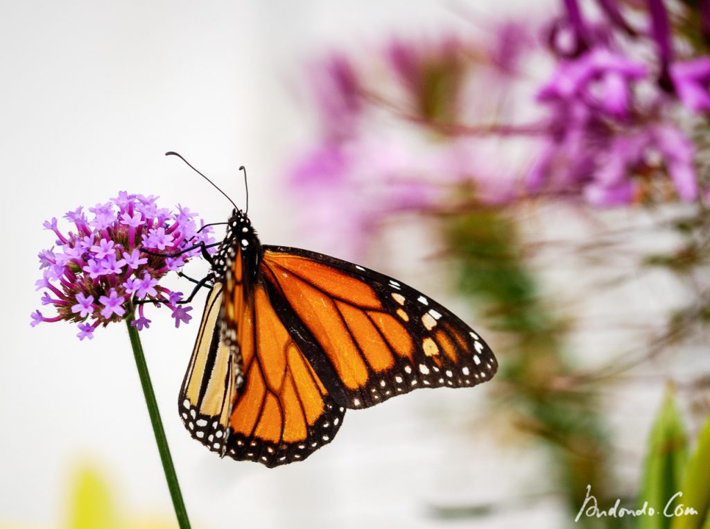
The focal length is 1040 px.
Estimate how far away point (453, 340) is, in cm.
19.7
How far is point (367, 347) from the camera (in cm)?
20.3
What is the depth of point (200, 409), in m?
0.190
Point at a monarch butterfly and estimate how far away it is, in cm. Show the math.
Location: (309, 349)
Edges: (190, 360), (477, 334)
Size in the image = √((477 − 190)² + (360 − 334)²) = 288 px
Real size ≈ 5.6 cm
Depth = focal length × real size / size in the image = 1040 × 5.6 / 288 = 20.2 cm
